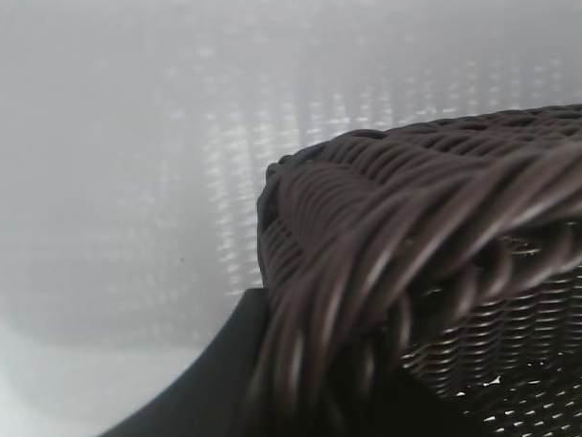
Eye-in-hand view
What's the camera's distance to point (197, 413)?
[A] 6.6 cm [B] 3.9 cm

A

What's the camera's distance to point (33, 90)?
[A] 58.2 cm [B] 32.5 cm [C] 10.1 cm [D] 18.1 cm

D

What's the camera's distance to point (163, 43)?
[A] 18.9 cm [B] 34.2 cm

A

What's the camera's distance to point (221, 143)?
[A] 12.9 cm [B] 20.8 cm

B

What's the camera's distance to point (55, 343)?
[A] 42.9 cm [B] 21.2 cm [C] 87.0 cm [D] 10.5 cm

B

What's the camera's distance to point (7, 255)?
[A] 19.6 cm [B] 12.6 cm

A

